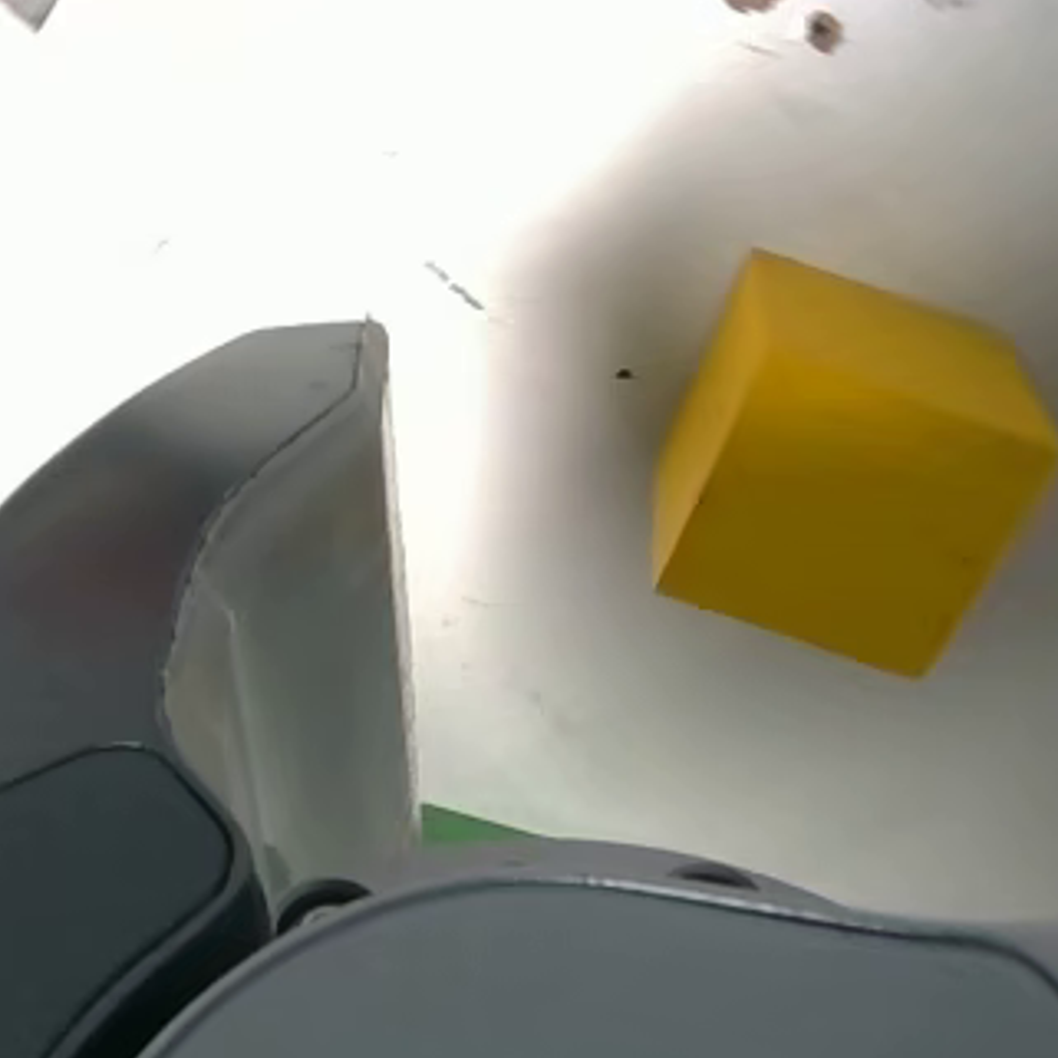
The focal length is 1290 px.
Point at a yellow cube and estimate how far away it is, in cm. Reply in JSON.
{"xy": [861, 449], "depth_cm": 16.6}
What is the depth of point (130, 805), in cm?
7.2
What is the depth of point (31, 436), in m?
0.240
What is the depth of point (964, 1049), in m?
0.053
